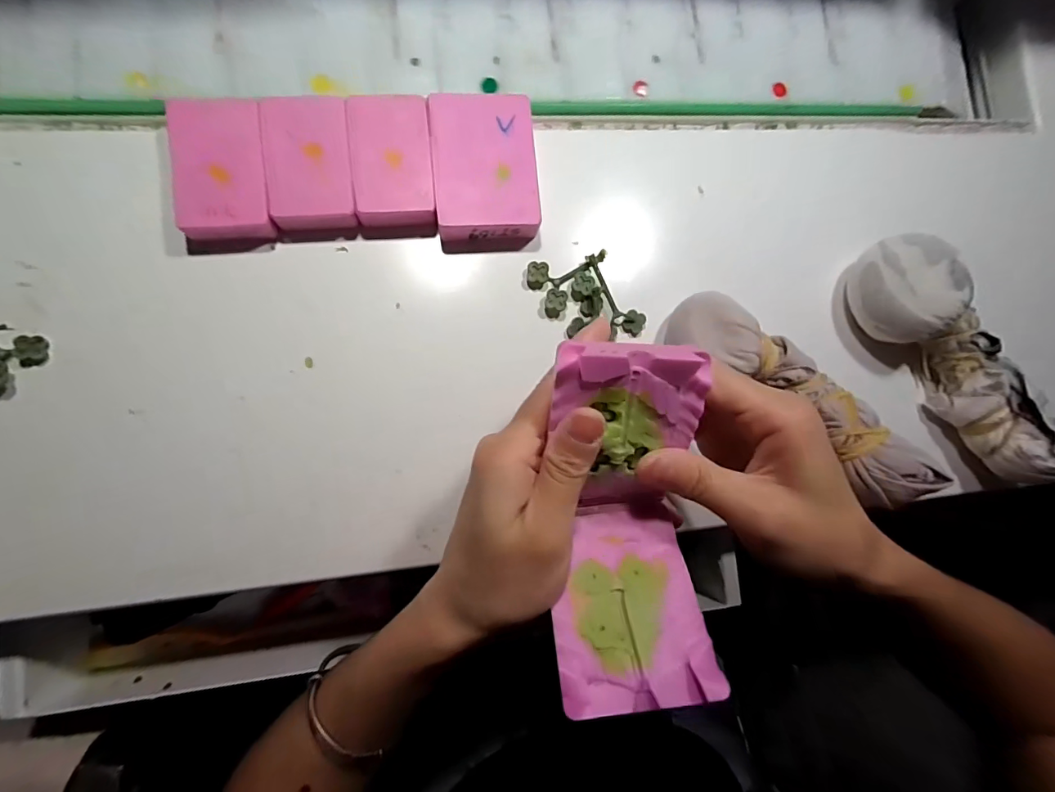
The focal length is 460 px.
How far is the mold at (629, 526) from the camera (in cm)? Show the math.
Endpoints: (619, 342), (641, 713)
Physical size ≈ 14.9 cm
Size in the image = √((641 - 619)² + (713 - 342)²) = 372 px
Distance from the camera = focal length × physical size / size in the image = 460 × 14.9 / 372 = 18.4 cm
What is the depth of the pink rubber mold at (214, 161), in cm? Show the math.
Endpoints: (220, 99), (220, 240)
Physical size ≈ 7.3 cm
Size in the image = 240 - 99 = 141 px
Distance from the camera = focal length × physical size / size in the image = 460 × 7.3 / 141 = 23.8 cm
